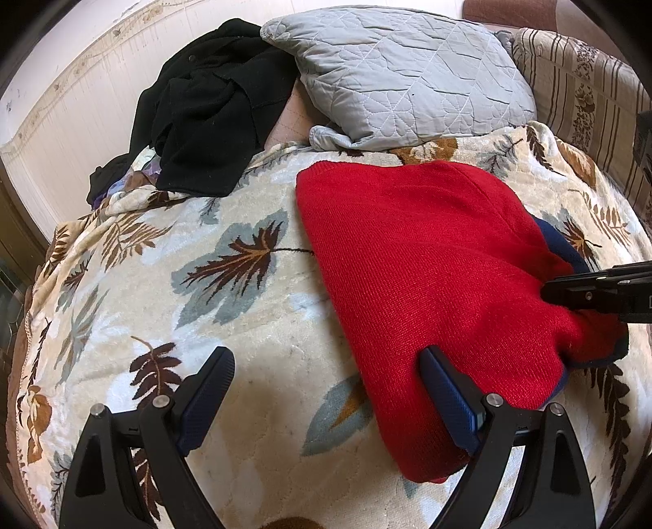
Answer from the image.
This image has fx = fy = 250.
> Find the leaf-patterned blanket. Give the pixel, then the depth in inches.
245,309, 7.9 inches
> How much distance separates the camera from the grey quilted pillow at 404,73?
roughly 11.3 inches
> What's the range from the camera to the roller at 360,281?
no roller in this image
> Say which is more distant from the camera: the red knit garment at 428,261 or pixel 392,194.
pixel 392,194
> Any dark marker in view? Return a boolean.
false
